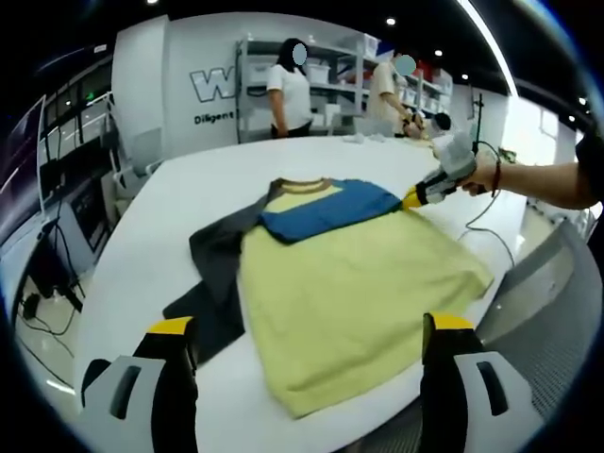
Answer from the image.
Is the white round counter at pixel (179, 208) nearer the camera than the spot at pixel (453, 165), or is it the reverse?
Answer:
The spot at pixel (453, 165), I think.
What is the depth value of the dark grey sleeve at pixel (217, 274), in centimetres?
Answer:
About 23.0 cm from the camera.
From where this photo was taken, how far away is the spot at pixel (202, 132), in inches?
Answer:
I'd say 84.1 in.
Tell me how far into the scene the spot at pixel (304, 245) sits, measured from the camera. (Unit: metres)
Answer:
Close to 0.287 m.
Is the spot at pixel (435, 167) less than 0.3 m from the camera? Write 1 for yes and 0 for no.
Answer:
0
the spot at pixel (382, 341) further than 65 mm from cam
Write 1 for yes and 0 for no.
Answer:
1
